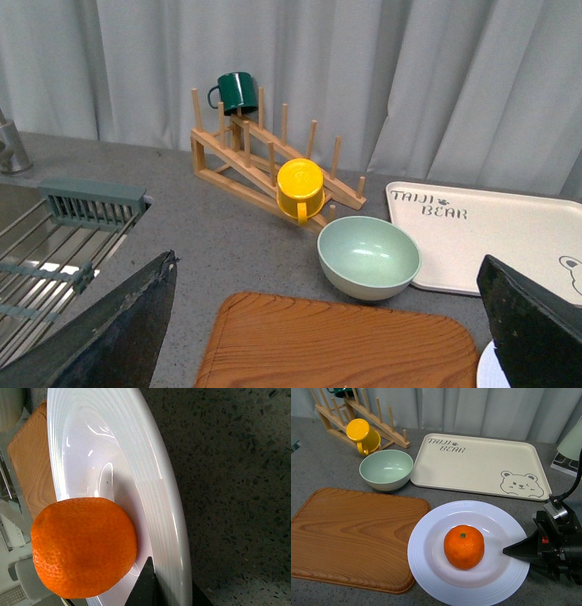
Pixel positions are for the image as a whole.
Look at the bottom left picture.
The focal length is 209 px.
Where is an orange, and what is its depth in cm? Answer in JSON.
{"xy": [82, 546], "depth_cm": 12.2}
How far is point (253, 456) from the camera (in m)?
0.087
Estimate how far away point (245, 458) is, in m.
0.089
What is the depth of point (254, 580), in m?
0.105
